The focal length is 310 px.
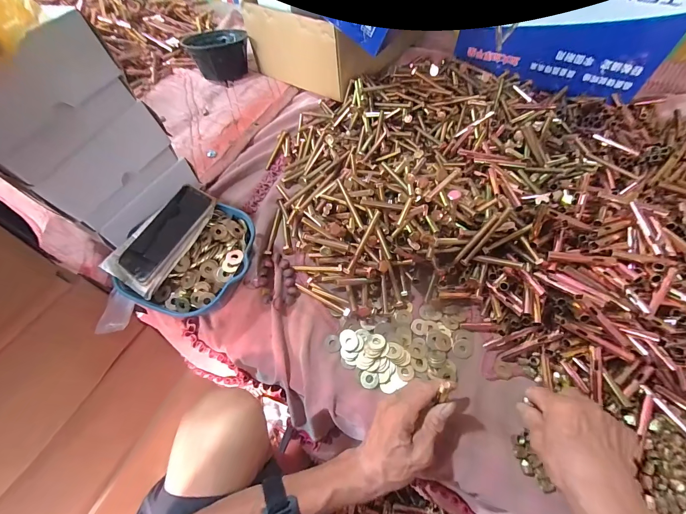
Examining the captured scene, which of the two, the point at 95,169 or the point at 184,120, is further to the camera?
the point at 184,120

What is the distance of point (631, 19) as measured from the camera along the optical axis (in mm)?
573

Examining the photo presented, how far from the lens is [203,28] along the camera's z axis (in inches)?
37.57

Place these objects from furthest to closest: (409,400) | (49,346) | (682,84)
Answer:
1. (682,84)
2. (49,346)
3. (409,400)

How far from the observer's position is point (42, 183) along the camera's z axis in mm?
366

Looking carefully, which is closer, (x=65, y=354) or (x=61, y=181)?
(x=61, y=181)

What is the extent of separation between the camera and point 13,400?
0.41 metres

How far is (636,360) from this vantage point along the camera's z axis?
0.40 metres

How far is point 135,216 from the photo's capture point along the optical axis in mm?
482

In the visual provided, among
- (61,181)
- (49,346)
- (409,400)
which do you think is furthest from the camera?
(49,346)

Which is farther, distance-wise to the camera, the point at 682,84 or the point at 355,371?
the point at 682,84

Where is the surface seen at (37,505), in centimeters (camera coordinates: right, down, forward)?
(-44.6, 36.3, 45.6)

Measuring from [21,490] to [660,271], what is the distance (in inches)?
35.64

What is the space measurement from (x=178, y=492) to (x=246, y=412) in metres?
0.10

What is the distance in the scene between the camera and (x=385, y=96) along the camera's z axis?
2.237ft

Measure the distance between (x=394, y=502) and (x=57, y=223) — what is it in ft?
2.88

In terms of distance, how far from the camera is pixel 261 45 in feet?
2.51

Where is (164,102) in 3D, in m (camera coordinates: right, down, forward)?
(-0.433, -0.374, 0.756)

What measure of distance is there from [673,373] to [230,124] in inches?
34.54

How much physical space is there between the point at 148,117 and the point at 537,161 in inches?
25.17

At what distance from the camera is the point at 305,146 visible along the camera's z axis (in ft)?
2.17

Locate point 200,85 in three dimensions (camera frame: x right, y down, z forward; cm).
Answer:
(-36.7, -44.3, 80.5)

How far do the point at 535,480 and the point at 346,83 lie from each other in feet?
2.52
